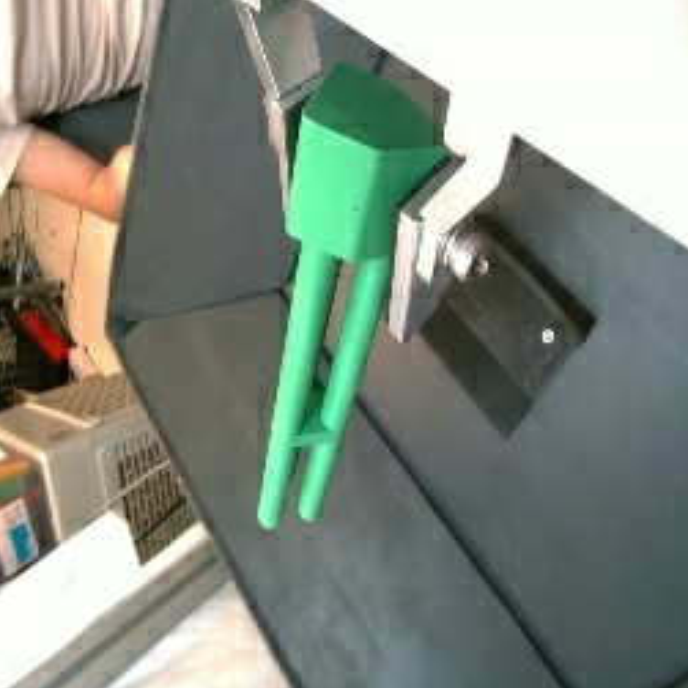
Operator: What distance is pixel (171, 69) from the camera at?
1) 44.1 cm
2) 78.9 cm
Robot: 1) 44.1 cm
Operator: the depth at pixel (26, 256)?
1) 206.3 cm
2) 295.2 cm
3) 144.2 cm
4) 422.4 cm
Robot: 2) 295.2 cm
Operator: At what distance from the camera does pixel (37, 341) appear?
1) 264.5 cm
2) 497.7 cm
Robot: 1) 264.5 cm
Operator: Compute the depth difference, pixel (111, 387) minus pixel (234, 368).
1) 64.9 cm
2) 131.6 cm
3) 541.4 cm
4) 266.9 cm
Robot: 1) 64.9 cm
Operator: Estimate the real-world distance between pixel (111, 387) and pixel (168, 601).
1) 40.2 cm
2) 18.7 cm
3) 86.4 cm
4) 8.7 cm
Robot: 3) 86.4 cm
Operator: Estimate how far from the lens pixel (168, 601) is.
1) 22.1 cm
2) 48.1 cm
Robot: 2) 48.1 cm
